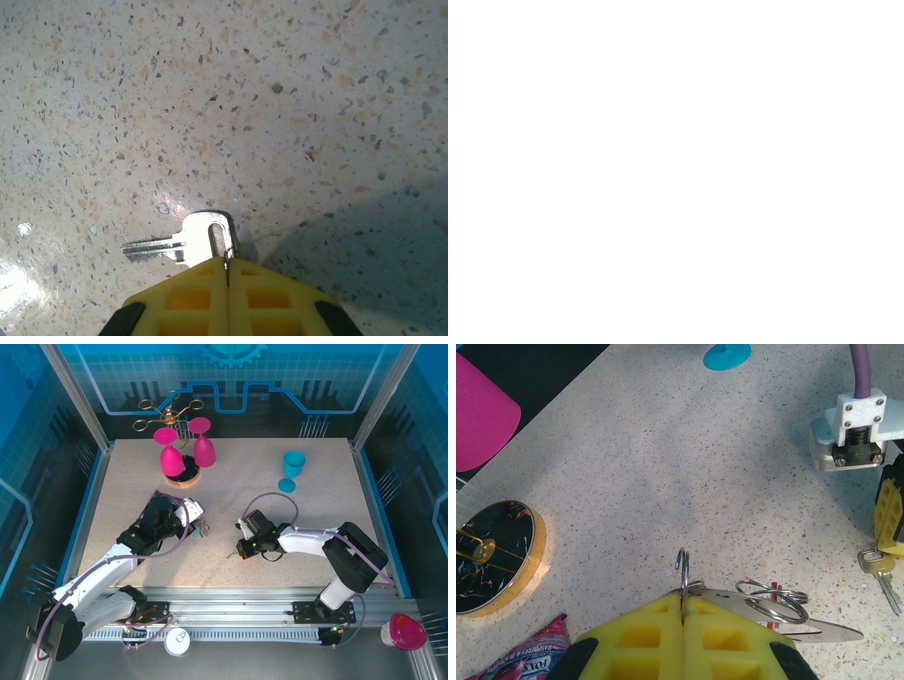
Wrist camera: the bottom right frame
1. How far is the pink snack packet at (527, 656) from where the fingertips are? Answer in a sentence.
The gap from the gripper tips to the pink snack packet at (527, 656) is around 24.0 centimetres.
